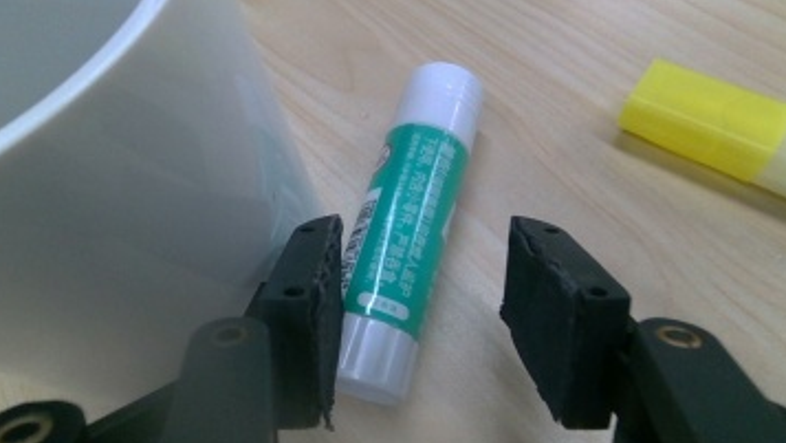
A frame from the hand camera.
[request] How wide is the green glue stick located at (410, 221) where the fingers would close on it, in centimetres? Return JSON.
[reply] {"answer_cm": 2.4}
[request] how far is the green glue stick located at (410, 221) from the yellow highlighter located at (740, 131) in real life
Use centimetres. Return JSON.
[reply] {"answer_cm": 9.6}
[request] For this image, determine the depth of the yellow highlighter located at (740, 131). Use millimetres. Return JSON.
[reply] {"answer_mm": 131}
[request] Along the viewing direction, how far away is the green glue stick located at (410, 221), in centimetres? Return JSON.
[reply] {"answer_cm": 12.1}
